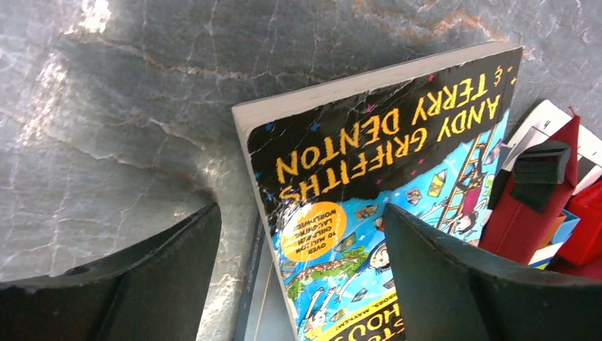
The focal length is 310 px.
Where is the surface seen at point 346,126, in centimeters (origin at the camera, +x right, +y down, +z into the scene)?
(1.5, -1.7, 11.5)

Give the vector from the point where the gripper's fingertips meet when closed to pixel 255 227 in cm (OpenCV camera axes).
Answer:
(-2.6, 1.2, 2.0)

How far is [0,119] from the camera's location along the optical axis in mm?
101

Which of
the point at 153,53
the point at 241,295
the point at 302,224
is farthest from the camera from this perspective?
the point at 241,295

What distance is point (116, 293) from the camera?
0.215 ft

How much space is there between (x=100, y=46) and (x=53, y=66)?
0.052 feet

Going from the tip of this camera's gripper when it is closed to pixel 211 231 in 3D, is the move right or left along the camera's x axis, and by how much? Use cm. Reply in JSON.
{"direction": "left", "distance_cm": 3.9}

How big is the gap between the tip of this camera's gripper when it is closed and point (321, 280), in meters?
0.038

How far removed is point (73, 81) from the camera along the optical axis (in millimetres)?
104

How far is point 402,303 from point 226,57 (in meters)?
0.119

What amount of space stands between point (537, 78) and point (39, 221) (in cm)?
28.6

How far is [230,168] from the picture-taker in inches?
5.71

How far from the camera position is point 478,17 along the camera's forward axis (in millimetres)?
158

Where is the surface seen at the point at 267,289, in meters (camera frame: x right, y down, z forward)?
(-0.022, 0.067, 0.174)

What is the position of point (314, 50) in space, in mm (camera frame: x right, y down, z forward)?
(4, -52, 132)

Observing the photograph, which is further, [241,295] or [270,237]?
[241,295]

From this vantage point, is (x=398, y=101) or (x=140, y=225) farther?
(x=140, y=225)

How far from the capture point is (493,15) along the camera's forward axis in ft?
0.529

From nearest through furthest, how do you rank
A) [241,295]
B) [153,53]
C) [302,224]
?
[153,53], [302,224], [241,295]

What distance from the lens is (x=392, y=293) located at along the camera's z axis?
186mm

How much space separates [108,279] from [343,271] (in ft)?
0.382

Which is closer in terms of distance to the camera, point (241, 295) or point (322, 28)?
point (322, 28)

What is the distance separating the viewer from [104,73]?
4.19 inches

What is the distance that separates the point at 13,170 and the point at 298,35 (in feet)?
0.389

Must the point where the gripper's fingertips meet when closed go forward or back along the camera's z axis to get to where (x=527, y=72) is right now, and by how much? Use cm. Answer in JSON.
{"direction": "forward", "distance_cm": 4.6}

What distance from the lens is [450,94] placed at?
0.418ft

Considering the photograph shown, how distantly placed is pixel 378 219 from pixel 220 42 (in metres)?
0.105
